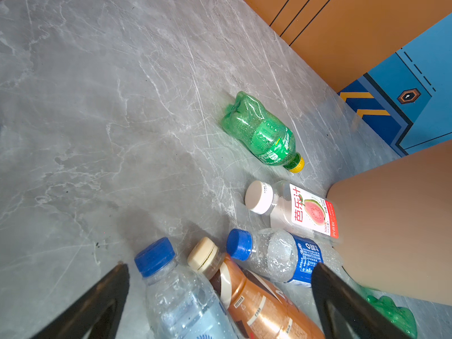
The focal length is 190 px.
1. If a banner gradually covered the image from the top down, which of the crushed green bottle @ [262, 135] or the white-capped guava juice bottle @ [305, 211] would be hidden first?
The crushed green bottle
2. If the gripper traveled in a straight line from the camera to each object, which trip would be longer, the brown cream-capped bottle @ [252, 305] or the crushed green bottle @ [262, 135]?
The crushed green bottle
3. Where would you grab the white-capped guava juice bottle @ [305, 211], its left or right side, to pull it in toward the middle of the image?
Left
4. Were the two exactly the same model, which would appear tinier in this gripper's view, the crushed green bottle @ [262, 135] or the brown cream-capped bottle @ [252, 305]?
The crushed green bottle
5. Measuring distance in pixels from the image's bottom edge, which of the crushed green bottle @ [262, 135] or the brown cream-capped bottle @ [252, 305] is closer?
The brown cream-capped bottle
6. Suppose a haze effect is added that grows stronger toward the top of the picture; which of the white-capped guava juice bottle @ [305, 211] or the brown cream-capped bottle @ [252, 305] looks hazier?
The white-capped guava juice bottle
